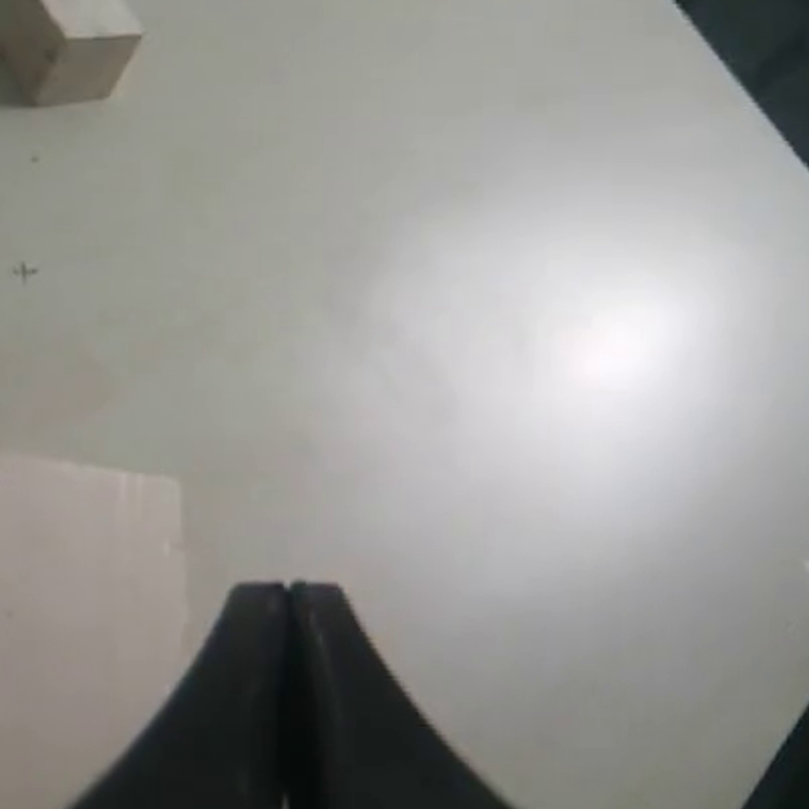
Does the gripper's pointing line miss the smallest cube at (63, 27) by more than 5 cm? (yes/no)
yes

Would the gripper's fingertips stop short of the smallest cube at (63, 27) on a forward move of 48 cm? (yes/no)
no

